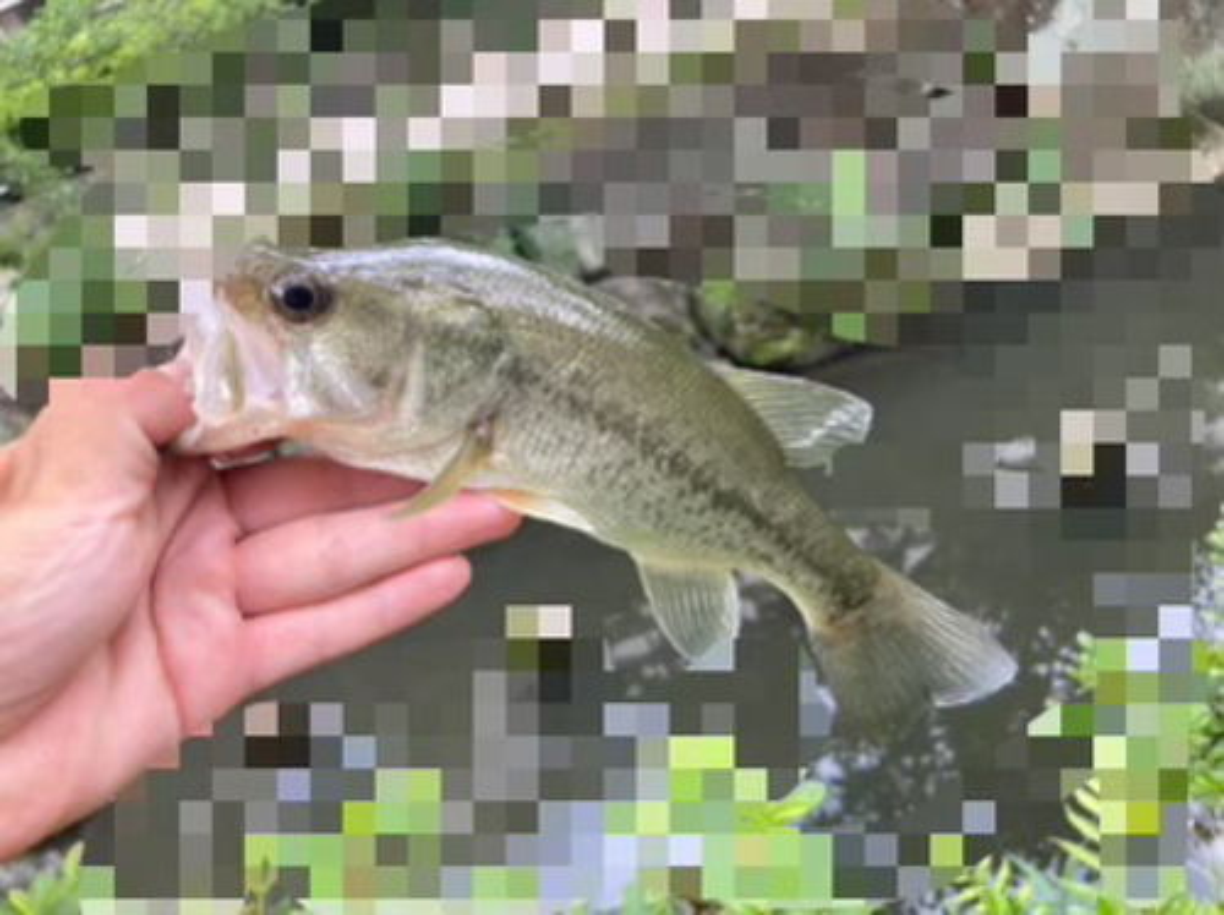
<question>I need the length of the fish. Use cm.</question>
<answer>around 23.0 centimeters</answer>
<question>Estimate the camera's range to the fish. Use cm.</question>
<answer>around 54.2 centimeters</answer>
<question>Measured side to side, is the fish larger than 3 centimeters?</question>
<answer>yes</answer>
